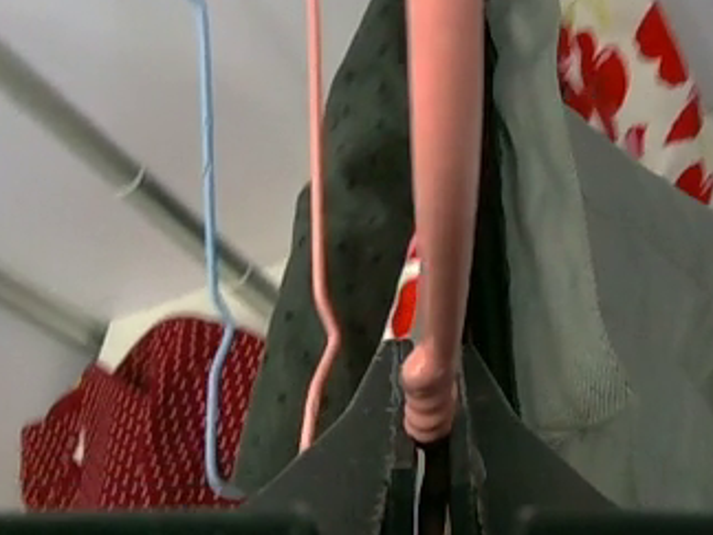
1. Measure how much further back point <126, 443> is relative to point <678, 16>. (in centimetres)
roughly 12.9 centimeters
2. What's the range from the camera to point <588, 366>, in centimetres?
roughly 18.5 centimeters
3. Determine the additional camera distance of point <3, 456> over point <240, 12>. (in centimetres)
roughly 32.1 centimeters
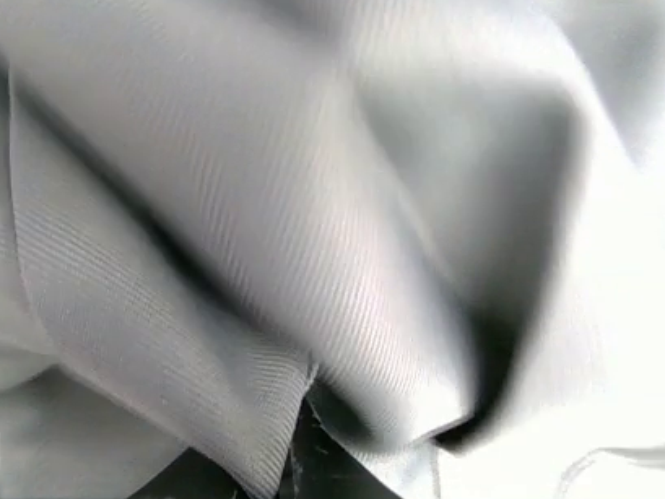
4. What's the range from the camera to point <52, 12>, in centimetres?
roughly 10.2 centimeters
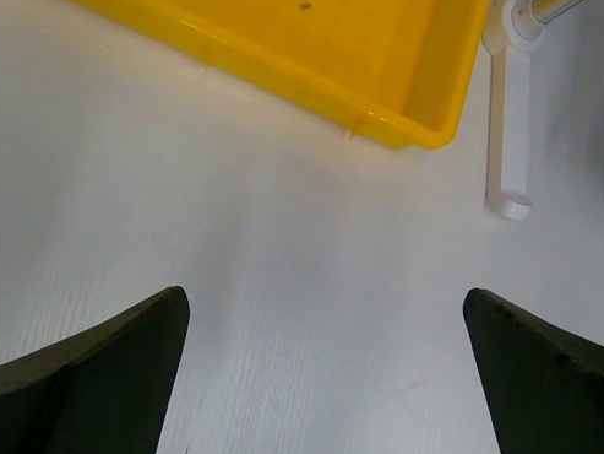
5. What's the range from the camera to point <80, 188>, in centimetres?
roughly 33.2 centimeters
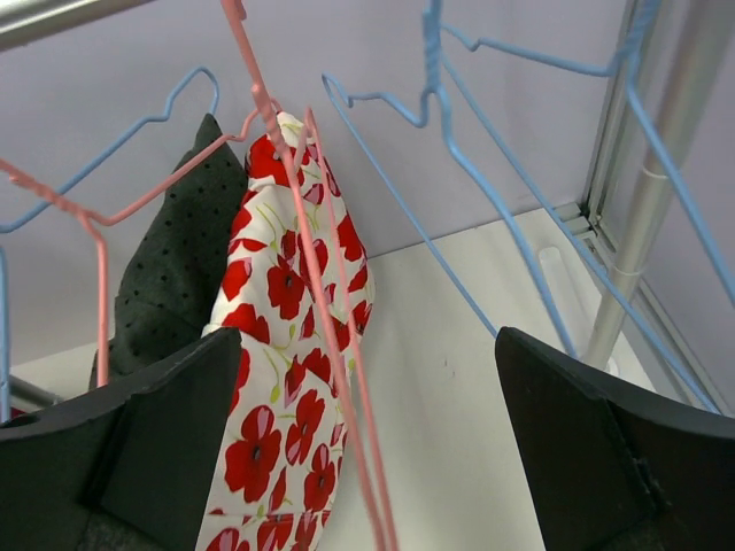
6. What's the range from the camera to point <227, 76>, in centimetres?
roughly 43.9 centimeters
